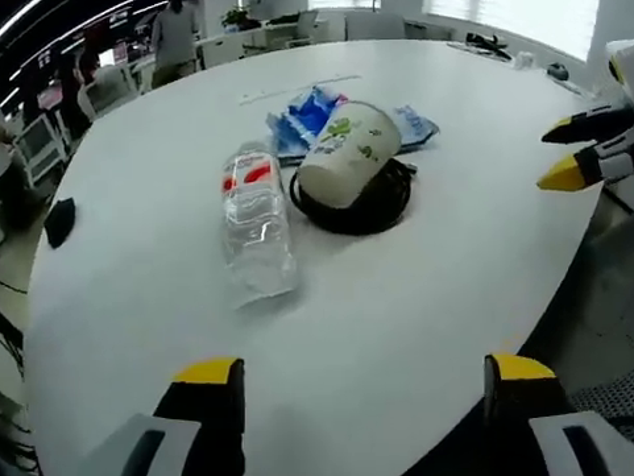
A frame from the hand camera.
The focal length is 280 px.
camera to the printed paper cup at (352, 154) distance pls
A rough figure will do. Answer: roughly 0.21 m
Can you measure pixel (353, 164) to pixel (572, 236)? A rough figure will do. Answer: roughly 0.25 m
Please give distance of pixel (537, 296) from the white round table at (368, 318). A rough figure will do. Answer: roughly 0.14 m
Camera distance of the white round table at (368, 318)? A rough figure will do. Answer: roughly 0.18 m
